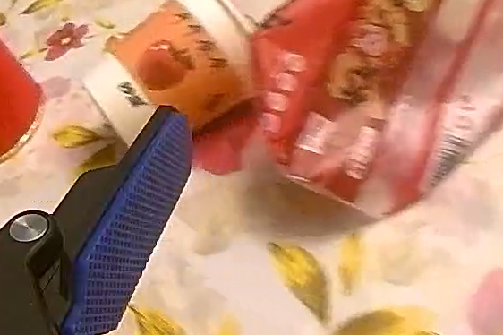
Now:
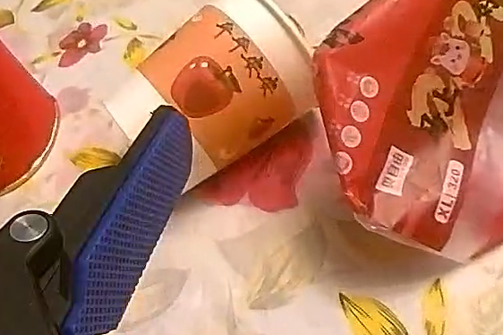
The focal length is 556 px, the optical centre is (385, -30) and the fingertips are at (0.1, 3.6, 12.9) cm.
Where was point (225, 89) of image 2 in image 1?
[181, 67]
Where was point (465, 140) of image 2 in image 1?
[381, 111]
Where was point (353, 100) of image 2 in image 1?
[280, 72]
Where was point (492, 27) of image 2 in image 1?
[408, 16]
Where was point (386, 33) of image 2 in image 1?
[311, 18]
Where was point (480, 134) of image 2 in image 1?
[394, 107]
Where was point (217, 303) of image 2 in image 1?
[170, 250]
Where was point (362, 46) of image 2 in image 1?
[291, 28]
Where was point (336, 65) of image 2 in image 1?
[267, 44]
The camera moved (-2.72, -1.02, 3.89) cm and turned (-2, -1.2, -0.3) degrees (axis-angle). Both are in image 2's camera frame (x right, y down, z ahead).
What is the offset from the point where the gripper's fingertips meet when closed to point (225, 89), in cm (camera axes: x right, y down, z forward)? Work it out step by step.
Same point in image 1: (181, 67)
Lens distortion: significant, but it mostly cancels in the depth
Corrected for the turn = (181, 67) rotated by (2, 1.2, 0.3) degrees = (195, 45)
Disparity in y = 45 − 89 = -44 px
Pixels from centre = 45 − (-30) = 75 px
Depth = (focal length × move down − pixels from centre × move ahead) ÷ disparity = (556 × (-1.02) − 75 × 3.89) ÷ (-44) = (-567.12 − 291.75) ÷ (-44) = -858.87 ÷ (-44) = 19.5 cm
Right of the camera ≈ -5.9 cm
Down from the camera ≈ 4.4 cm
Offset = (right, down, depth) − fingertips = (-5.9, 4.4, 19.5) − (0.1, 3.6, 12.9) = (-6.0, 0.8, 6.6) cm
Would the fingertips close on that exact spot? no
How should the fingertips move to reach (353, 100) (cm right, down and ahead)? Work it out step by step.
Same point in image 1: (280, 72)
Lens distortion: small
Corrected for the turn = (280, 72) rotated by (2, 1.2, 0.3) degrees = (292, 51)
Disparity in x = 292 − 353 = -61 px
Pixels from centre = 292 − 385 = -93 px
Depth = (focal length × move right − pixels from centre × move ahead) ÷ disparity = (556 × (-2.72) − (-93) × 3.89) ÷ (-61) = (-1512.32 − (-361.77)) ÷ (-61) = -1150.55 ÷ (-61) = 18.9 cm
Right of the camera = (x − centre x) × depth ÷ focal length = (353 − 385) × 18.9 ÷ 556 = -1.1 cm
Down from the camera = (y − centre y) × depth ÷ focal length = (100 − (-30)) × 18.9 ÷ 556 = 4.4 cm
Offset = (right, down, depth) − fingertips = (-1.1, 4.4, 18.9) − (0.1, 3.6, 12.9) = (-1.2, 0.8, 6.0) cm
Would the fingertips close on that exact spot? no
